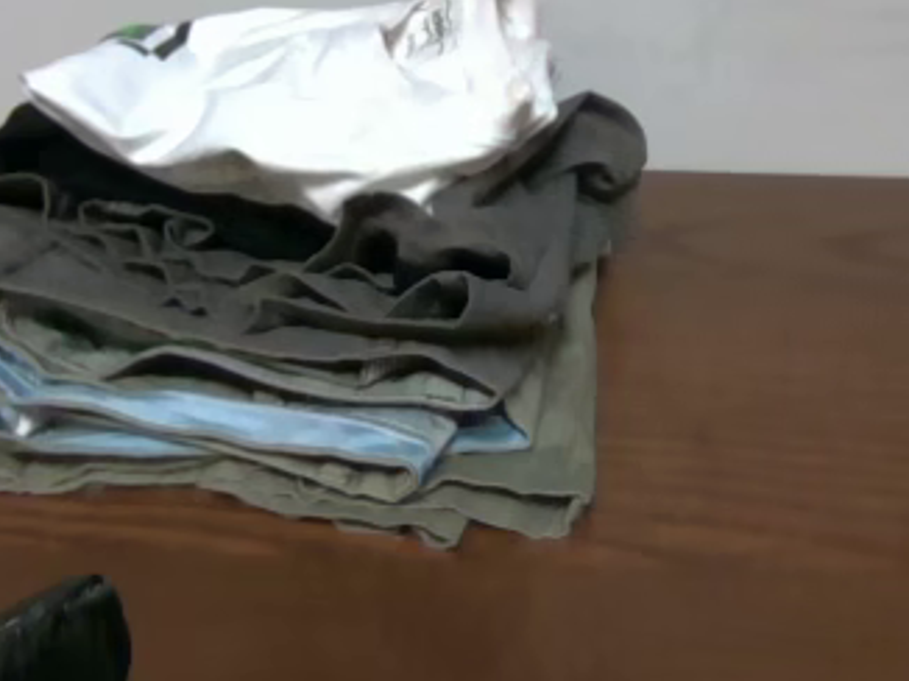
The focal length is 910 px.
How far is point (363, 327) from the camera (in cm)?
32.4
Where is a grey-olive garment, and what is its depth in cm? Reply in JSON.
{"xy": [430, 286], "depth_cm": 32.2}
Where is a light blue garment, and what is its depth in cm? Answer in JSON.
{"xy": [59, 417], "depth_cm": 32.9}
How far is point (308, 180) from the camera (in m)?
0.352
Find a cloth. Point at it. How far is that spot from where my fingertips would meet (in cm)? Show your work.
Where the fingertips would meet: pixel (550, 618), depth: about 9.5 cm
Cloth: pixel (308, 110), depth: about 36.7 cm
Forward = object depth - fingertip depth = 36.7 - 9.5 = 27.2 cm
Right of the fingertips: about -10.1 cm
Down from the fingertips: about -11.0 cm
Distance = sqrt(forward^2 + right^2 + down^2) = sqrt(27.2^2 + (-10.1)^2 + (-11.0)^2) = 31.0 cm
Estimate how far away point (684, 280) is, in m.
0.491
